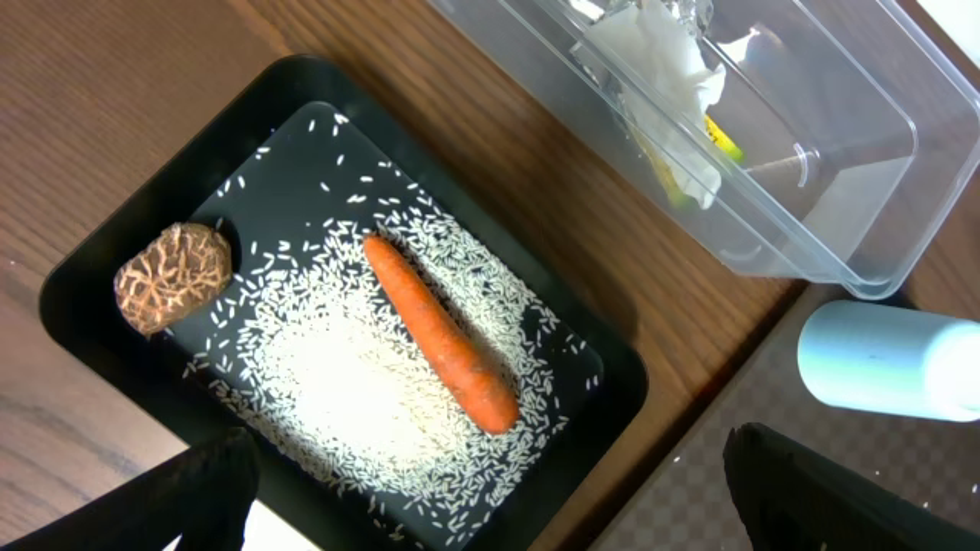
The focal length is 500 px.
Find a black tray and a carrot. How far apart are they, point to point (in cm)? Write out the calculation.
Black tray: pixel (138, 361), depth ≈ 26.6 cm
Carrot: pixel (470, 380), depth ≈ 27.7 cm
Offset across the image ≈ 18.0 cm
Depth offset = 27.7 - 26.6 = 1.1 cm
Distance = sqrt(offset across the image^2 + depth offset^2) = sqrt(18.0^2 + 1.1^2) = 18.0 cm
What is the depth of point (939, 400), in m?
0.272
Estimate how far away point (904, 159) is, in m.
0.298
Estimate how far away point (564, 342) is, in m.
0.318
